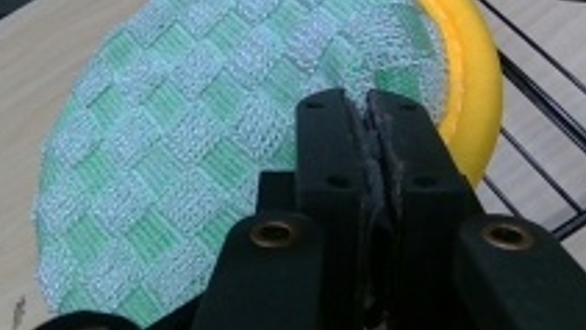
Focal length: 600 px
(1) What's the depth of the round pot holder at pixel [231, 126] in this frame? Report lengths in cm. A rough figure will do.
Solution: 12 cm
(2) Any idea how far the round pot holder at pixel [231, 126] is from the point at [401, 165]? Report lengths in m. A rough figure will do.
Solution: 0.05 m
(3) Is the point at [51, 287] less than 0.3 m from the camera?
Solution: yes
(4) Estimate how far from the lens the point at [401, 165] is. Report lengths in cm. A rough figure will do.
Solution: 8 cm
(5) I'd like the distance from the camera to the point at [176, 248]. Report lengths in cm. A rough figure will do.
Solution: 11 cm
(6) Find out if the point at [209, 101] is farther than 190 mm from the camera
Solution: no
